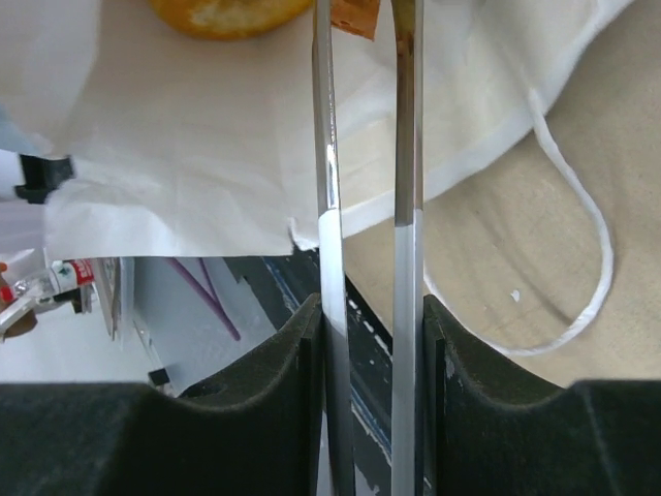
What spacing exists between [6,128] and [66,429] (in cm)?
20.0

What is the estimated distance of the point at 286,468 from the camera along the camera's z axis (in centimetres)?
7.8

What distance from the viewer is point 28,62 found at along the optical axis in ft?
0.626

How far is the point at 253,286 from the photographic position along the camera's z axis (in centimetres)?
44.0

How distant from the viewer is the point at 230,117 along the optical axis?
0.258 metres

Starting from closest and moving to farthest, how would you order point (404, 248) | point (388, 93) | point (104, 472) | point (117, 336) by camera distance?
point (104, 472)
point (404, 248)
point (388, 93)
point (117, 336)

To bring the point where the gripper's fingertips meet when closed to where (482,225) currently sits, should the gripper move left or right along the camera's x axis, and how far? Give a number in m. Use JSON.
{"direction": "right", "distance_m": 0.063}

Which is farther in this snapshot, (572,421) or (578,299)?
(578,299)

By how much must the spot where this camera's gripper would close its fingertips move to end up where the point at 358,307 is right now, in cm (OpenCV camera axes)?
(0.6, 2.5, 17.3)

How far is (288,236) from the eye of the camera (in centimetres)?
23.0

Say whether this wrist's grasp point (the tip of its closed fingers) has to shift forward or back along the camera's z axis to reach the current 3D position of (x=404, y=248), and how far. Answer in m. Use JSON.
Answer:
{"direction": "back", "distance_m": 0.021}

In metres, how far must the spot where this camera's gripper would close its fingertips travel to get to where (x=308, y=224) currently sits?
0.092

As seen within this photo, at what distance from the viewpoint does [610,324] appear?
0.585 ft

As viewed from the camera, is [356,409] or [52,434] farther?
[356,409]

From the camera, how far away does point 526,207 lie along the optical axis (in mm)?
201

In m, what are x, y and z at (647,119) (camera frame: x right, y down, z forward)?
(0.118, -0.048, 0.154)

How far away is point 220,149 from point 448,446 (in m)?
0.200

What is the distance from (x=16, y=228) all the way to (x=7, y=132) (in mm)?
963

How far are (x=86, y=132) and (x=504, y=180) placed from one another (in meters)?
0.195

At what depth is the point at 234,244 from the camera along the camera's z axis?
21.8 cm

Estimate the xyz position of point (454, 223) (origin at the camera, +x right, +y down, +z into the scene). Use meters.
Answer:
(0.068, -0.013, 0.238)

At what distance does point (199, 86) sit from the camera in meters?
0.259

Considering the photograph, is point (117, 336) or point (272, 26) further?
point (117, 336)

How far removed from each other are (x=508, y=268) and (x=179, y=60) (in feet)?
0.696

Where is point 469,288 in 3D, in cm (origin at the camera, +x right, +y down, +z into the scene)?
(7.6, 2.2, 23.8)

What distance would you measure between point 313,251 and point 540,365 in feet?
0.628

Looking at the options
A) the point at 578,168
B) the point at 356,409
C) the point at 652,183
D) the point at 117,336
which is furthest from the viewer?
the point at 117,336
